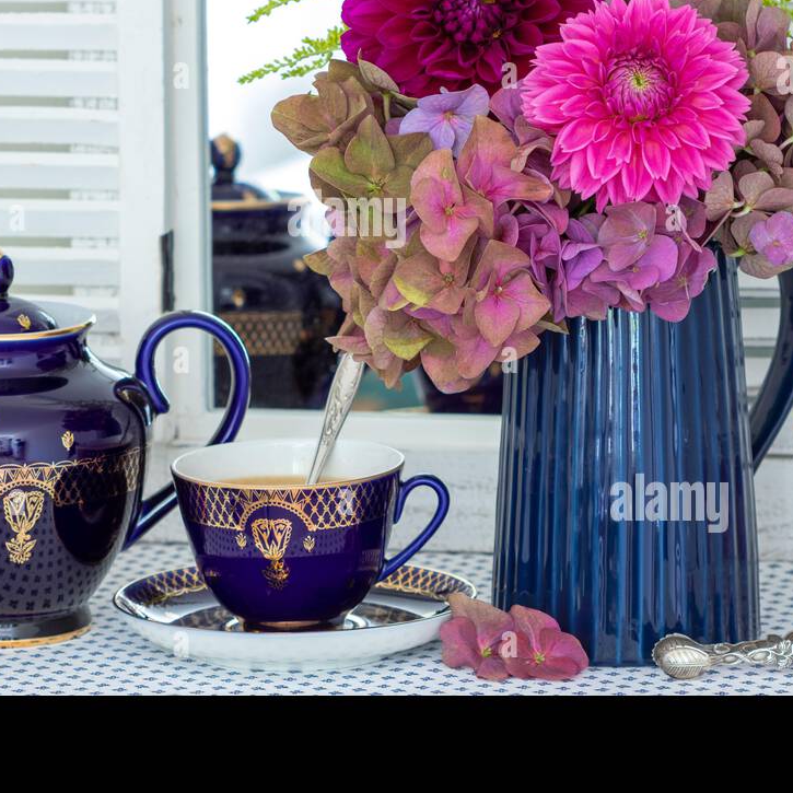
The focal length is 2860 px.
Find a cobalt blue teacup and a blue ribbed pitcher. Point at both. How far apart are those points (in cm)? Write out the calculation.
Cobalt blue teacup: pixel (298, 526), depth: about 116.5 cm
Blue ribbed pitcher: pixel (643, 471), depth: about 116.2 cm
Difference in the image plane: about 14.2 cm
Depth difference = 116.5 - 116.2 = 0.3 cm
Total distance = sqrt(difference in the image plane^2 + depth difference^2) = sqrt(14.2^2 + 0.3^2) = 14.2 cm
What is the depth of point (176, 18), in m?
1.409
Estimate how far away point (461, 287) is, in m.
1.121
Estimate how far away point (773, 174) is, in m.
1.144
